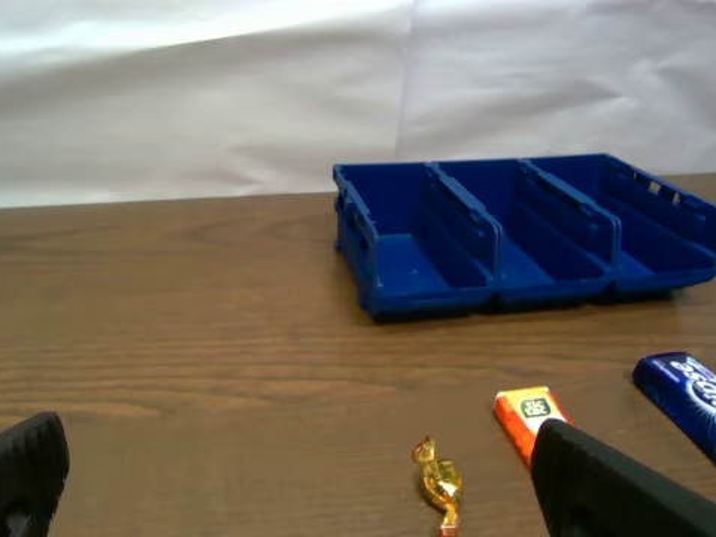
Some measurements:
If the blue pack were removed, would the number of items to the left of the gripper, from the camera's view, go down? no
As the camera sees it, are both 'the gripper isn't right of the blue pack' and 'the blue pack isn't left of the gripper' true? yes
